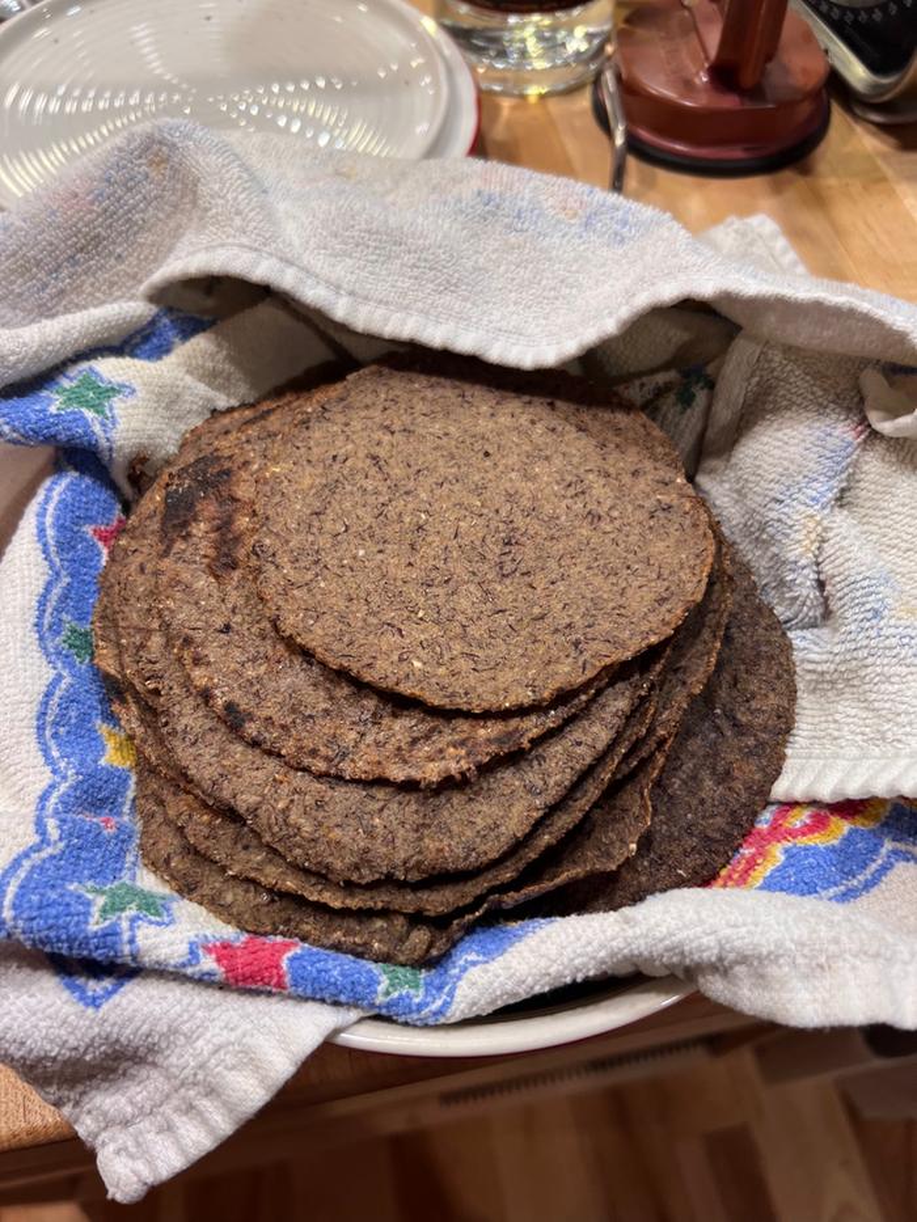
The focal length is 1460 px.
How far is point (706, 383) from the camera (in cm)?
49.2
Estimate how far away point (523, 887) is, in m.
0.399
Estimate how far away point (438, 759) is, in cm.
39.1
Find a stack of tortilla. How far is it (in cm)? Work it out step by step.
Pixel: (435, 660)
Edges: (100, 645), (791, 676)
Size in the image = sqrt((791 - 100)^2 + (676 - 645)^2) = 692 px
Real size ≈ 19.5 cm
Depth = focal length * real size / size in the image = 1460 * 19.5 / 692 = 41.1 cm
